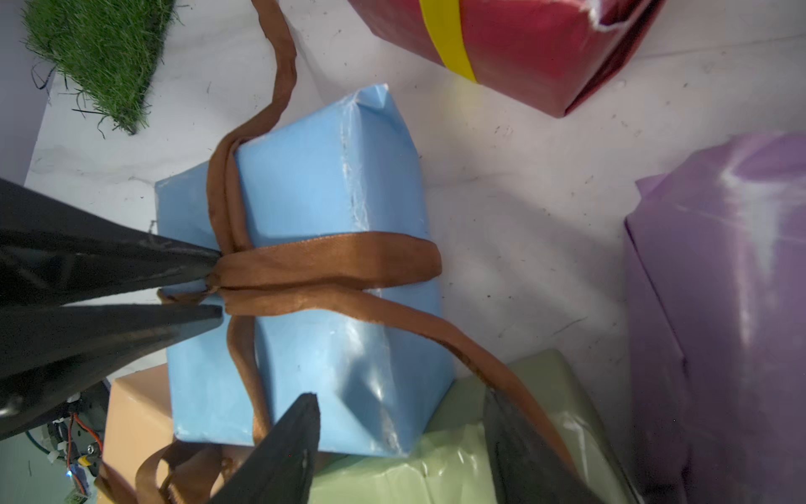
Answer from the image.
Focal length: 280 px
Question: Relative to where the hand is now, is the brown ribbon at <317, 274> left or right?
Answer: Left

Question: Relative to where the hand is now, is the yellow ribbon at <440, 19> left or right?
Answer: Right

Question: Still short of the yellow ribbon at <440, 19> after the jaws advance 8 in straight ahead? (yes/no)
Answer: No

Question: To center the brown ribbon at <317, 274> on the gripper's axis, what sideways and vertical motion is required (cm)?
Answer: Left 3.1 cm and up 3.2 cm

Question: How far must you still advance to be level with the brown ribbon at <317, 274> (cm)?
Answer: 2.8 cm

